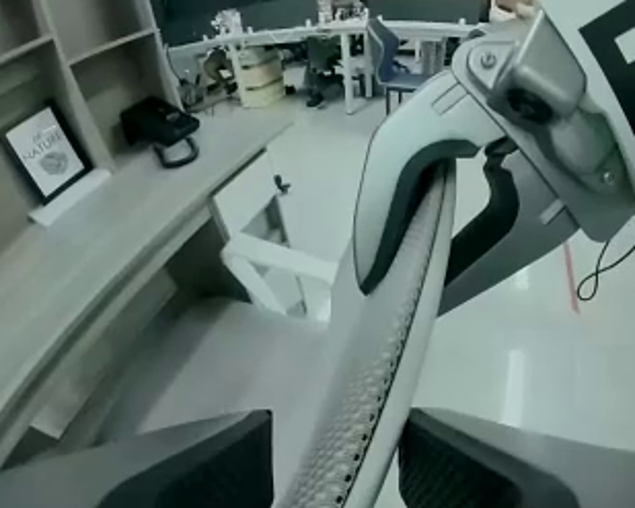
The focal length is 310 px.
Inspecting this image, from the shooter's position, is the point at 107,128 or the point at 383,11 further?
the point at 383,11

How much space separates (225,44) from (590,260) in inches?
134.02

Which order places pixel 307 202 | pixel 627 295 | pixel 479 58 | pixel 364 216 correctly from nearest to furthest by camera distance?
pixel 479 58 → pixel 364 216 → pixel 627 295 → pixel 307 202

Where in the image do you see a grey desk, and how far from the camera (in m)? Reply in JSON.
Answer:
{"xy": [99, 268], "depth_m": 0.436}

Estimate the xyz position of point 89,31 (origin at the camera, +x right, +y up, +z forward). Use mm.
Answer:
(-577, 550, 588)

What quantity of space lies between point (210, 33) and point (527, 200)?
3.584 metres

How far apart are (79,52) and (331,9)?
2.303m

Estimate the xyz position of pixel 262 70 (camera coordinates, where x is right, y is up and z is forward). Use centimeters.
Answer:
(-57.9, 184.4, 287.5)

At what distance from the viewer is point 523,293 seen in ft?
3.478

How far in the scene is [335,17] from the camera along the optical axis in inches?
86.44

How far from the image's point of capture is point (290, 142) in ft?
7.592

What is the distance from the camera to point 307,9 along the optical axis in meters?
2.154

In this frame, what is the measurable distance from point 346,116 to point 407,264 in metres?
2.736

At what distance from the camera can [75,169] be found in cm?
65.3

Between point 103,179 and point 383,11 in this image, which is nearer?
point 103,179

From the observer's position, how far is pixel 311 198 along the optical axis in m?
1.743

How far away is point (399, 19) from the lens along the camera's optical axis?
1.874 meters

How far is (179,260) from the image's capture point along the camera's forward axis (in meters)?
0.855
